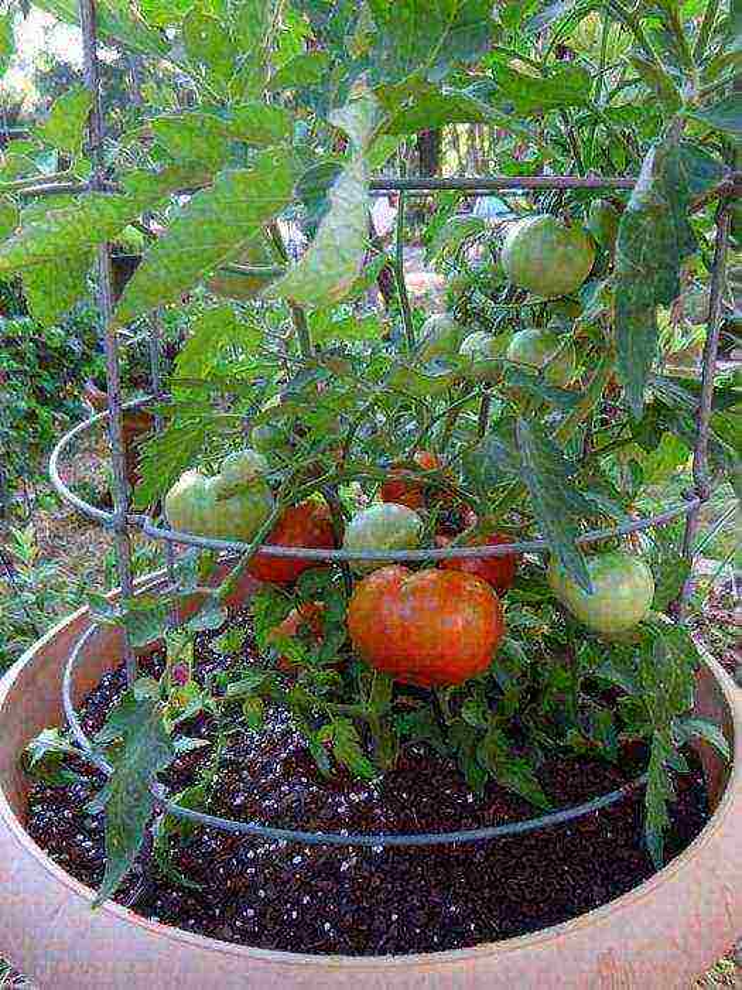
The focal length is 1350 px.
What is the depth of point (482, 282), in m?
1.034
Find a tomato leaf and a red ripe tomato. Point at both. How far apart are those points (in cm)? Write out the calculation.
Tomato leaf: pixel (649, 263), depth: about 64.9 cm
Red ripe tomato: pixel (426, 624), depth: about 81.0 cm
Difference in the image plane: about 21.3 cm
Depth difference = 81.0 - 64.9 = 16.1 cm
Straight-line distance = sqrt(difference in the image plane^2 + depth difference^2) = sqrt(21.3^2 + 16.1^2) = 26.7 cm
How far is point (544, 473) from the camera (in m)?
0.750
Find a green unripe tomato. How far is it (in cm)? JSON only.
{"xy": [608, 593], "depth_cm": 82.9}
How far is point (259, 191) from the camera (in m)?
0.581
